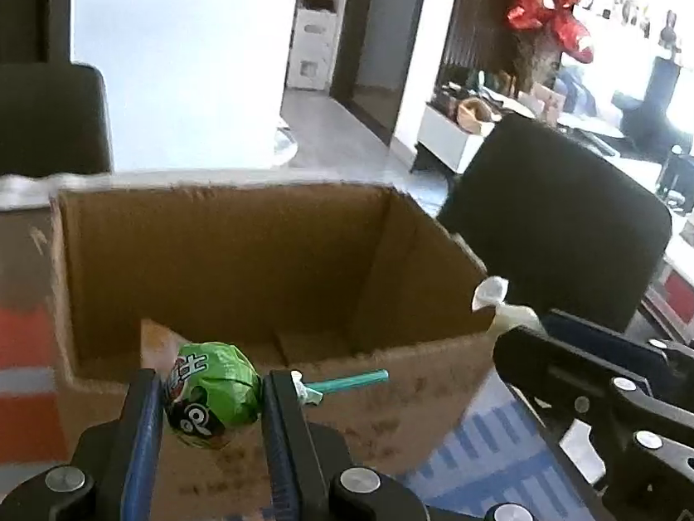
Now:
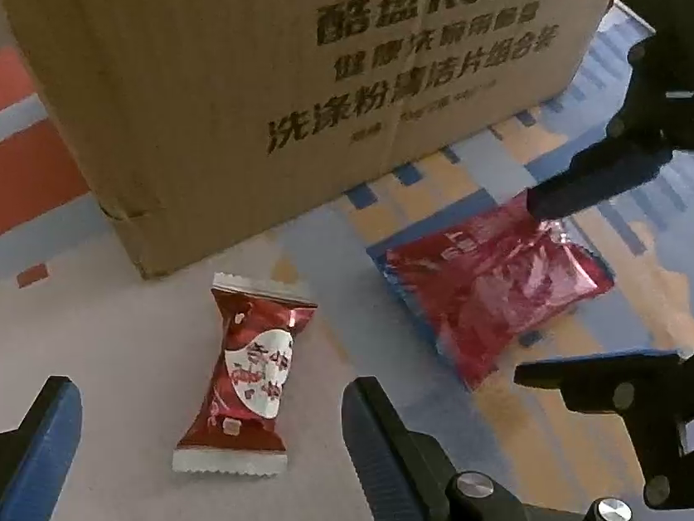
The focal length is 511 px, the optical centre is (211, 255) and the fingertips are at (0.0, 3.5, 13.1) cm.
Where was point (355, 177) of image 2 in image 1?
[234, 510]
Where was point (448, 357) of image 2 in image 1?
out of view
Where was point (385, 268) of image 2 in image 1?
out of view
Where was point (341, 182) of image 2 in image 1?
[225, 510]
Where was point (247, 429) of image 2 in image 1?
out of view
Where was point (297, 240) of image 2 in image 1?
out of view
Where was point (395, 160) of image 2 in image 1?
[263, 506]
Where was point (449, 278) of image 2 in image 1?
out of view
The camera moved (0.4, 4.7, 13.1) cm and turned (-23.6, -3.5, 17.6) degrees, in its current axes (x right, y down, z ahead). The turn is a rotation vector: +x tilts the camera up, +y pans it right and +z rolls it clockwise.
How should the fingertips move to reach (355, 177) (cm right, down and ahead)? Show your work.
Match in image 1: (234, 510)
Lens distortion: too large to triangulate
Depth ≈ 18.5 cm
Right of the camera ≈ 5.4 cm
Down from the camera ≈ -2.9 cm
From the fingertips = (right, down, depth) − fingertips = (5.4, -2.9, 18.5) − (0.0, 3.5, 13.1) = (5.4, -6.4, 5.4) cm
Is that point where the fingertips would close? no
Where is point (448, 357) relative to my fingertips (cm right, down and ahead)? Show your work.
Match in image 1: out of view, so can't triangulate
Depth ≈ 15.0 cm
Right of the camera ≈ 7.7 cm
Down from the camera ≈ 3.3 cm
From the fingertips = (right, down, depth) − fingertips = (7.7, 3.3, 15.0) − (0.0, 3.5, 13.1) = (7.7, -0.2, 1.9) cm
Is that point where the fingertips would close? no
